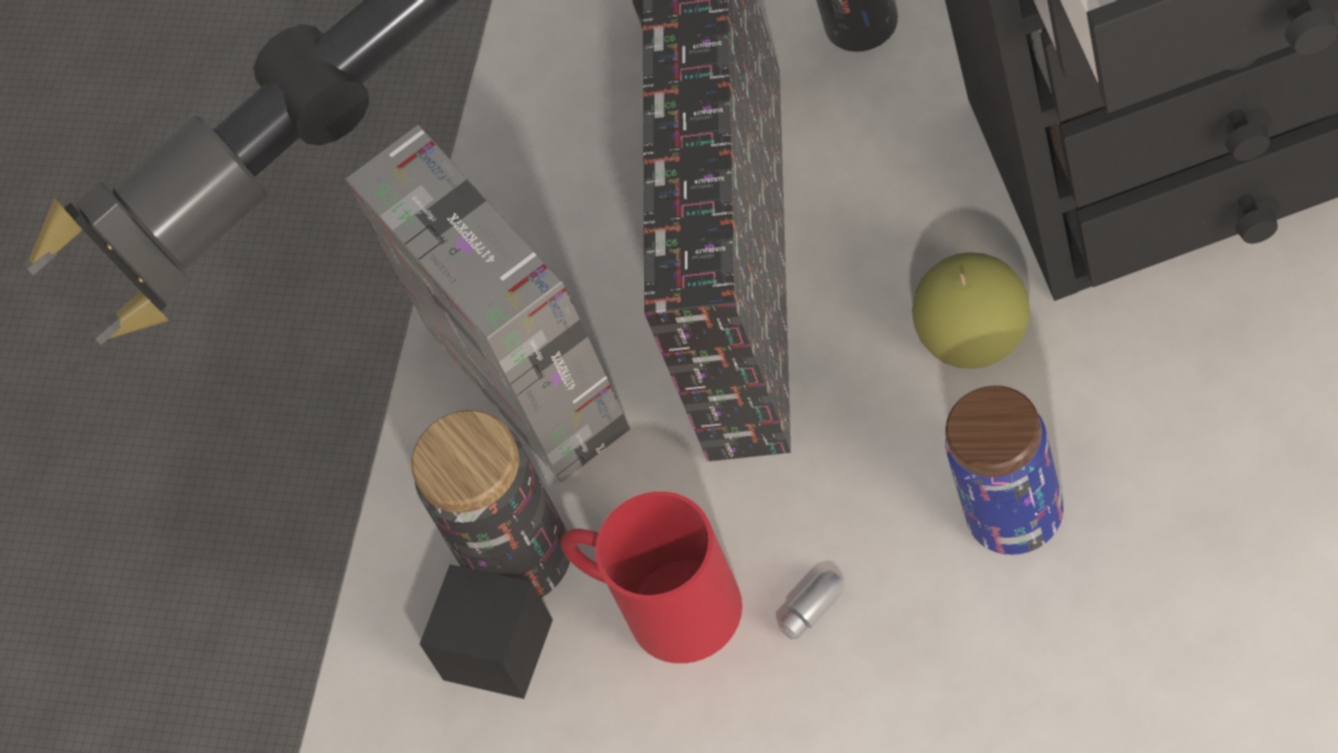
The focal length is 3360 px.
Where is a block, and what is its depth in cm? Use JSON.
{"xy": [486, 631], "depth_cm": 214.9}
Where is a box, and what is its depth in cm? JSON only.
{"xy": [717, 221], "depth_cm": 209.2}
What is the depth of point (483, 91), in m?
2.428
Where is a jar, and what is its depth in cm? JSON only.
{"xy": [1003, 470], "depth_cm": 206.1}
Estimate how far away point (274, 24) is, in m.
3.292
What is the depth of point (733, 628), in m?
2.172
